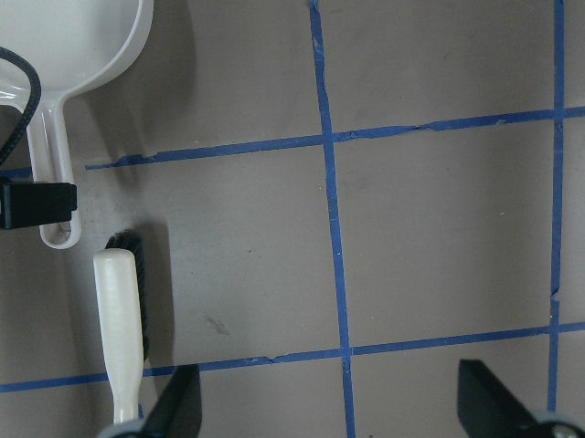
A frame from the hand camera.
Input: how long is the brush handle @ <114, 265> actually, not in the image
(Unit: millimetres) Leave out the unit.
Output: 173
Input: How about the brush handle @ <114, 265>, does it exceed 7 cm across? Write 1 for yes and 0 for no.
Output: 0
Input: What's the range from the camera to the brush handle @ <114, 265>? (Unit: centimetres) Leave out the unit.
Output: 39.8
